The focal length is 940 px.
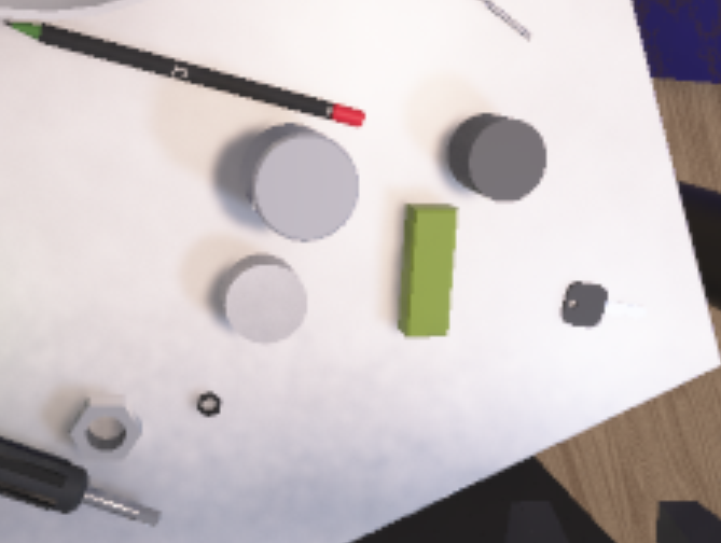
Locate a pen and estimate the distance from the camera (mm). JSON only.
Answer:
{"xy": [189, 72], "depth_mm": 383}

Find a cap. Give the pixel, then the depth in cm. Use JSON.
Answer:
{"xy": [496, 156], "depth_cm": 39.6}

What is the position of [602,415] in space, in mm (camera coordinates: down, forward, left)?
(74, 473, -124)

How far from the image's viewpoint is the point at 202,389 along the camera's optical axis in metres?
0.422

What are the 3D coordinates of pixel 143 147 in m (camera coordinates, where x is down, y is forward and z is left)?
(-0.050, 0.393, 0.089)

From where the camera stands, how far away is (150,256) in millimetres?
404

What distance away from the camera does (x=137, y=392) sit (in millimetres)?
416

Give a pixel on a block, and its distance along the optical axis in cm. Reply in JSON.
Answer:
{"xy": [428, 269], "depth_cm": 41.7}

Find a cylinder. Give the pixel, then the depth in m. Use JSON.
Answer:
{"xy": [299, 182], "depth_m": 0.368}

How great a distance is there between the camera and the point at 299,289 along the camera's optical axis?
0.400 meters

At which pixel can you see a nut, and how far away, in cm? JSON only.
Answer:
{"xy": [98, 444], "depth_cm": 41.0}

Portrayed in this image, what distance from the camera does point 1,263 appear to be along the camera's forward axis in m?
0.391

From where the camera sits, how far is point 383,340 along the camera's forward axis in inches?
17.18

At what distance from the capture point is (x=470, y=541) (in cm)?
96.8

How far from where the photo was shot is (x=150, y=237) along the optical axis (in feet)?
1.318
